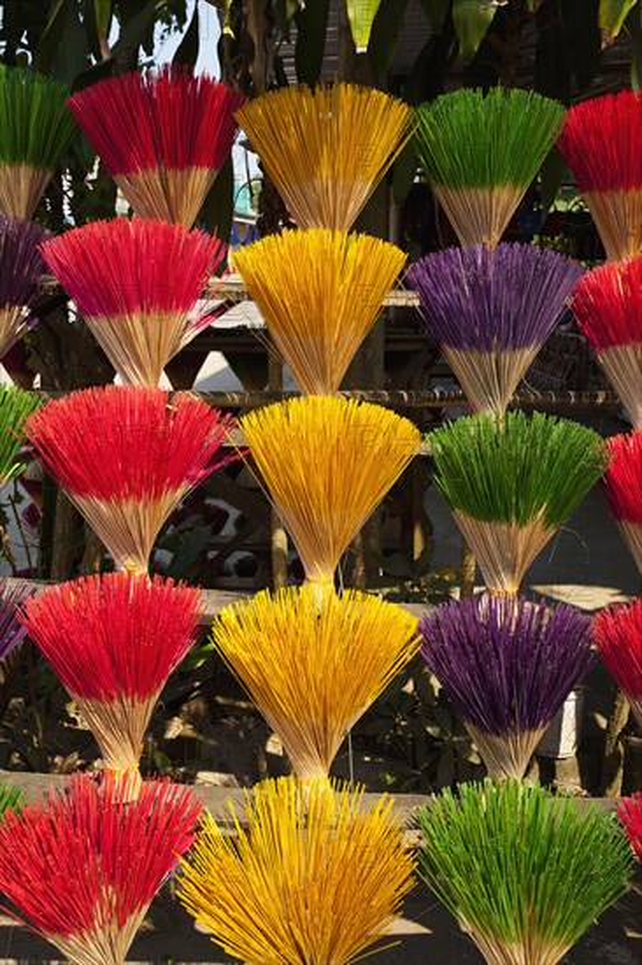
The width across the purple incense stick bundle at 507,669 works out to 28 cm.
For the yellow incense stick bundle at 314,664, the width is 29 cm.
To fit around the fanned incense sticks at 114,651, the fingers should spread 23 cm.
From one end to the other, the fanned incense sticks at 114,651 is roughly 33 cm.
